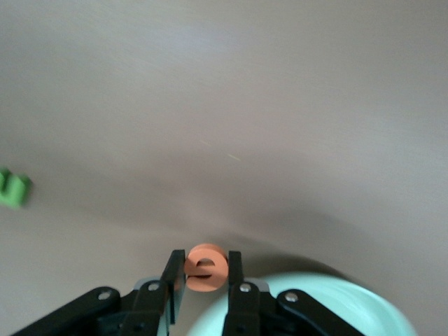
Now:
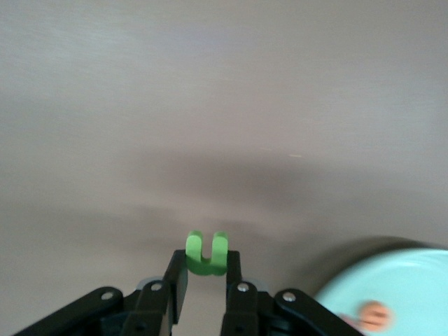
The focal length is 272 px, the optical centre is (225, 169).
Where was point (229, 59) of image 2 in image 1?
[190, 44]
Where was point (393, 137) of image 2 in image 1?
[337, 163]
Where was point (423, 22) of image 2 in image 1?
[390, 58]
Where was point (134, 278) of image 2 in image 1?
[54, 236]
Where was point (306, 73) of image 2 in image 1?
[263, 77]
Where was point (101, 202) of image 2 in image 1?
[36, 154]
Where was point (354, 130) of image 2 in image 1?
[300, 146]
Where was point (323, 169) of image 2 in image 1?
[260, 177]
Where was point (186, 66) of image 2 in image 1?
[146, 41]
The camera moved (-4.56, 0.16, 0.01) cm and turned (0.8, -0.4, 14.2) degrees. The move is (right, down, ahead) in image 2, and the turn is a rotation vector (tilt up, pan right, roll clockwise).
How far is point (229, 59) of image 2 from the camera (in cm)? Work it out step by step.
Same point in image 1: (190, 44)
Lens distortion: small
With the camera's turn undone = (190, 44) rotated by (-0.8, 0.4, -14.2) degrees = (163, 61)
Parallax in x = 163 - 229 = -66 px
Pixels from centre = 163 - 225 = -62 px
Depth = (focal length · move right - pixels from centre · move ahead) / parallax = (272 · (-4.56) - (-62) · 0.01) / (-66) = (-1240.32 - (-0.62)) / (-66) = -1239.7 / (-66) = 18.8 cm
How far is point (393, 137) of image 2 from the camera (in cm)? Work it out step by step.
Same point in image 1: (337, 163)
Lens distortion: small
With the camera's turn undone = (337, 163) rotated by (-0.8, 0.4, -14.2) degrees = (335, 139)
Parallax in x = 335 - 393 = -58 px
Pixels from centre = 335 - 225 = 110 px
Depth = (focal length · move right - pixels from centre · move ahead) / parallax = (272 · (-4.56) - 110 · 0.01) / (-58) = (-1240.32 - 1.1) / (-58) = -1241.42 / (-58) = 21.4 cm
